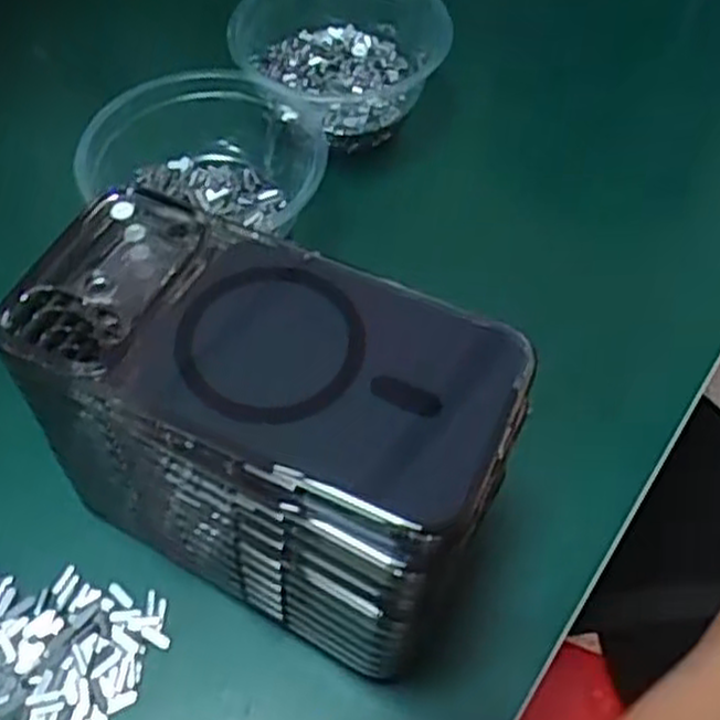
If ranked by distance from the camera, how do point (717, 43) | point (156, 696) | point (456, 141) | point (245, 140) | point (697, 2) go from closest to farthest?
point (156, 696)
point (245, 140)
point (697, 2)
point (717, 43)
point (456, 141)

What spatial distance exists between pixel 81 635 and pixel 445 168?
23.97 inches

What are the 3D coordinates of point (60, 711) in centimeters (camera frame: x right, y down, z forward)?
(-10.5, 12.3, 29.6)

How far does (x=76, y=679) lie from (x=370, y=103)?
303mm

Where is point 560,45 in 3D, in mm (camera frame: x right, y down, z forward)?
(145, -229, 624)

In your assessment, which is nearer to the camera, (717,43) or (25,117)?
(25,117)

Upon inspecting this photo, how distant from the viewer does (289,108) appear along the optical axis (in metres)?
0.418

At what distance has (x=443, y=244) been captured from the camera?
38.76 inches

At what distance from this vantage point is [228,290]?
0.257 m

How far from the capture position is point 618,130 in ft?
2.589

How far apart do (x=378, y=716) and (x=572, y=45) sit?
0.503 metres

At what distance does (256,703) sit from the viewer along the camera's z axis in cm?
30.4

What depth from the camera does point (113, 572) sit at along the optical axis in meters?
0.326

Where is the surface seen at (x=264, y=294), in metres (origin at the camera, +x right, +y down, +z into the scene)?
(-0.029, -0.020, 0.255)

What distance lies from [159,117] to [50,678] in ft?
0.851

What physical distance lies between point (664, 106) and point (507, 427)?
2.069ft

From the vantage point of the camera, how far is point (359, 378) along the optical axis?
238 mm

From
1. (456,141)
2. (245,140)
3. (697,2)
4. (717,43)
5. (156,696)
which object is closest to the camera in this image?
(156,696)

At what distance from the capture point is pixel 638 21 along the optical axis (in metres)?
0.608

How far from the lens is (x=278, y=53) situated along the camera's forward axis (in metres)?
0.462

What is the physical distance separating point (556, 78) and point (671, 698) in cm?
55.9

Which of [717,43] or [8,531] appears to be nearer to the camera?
[8,531]
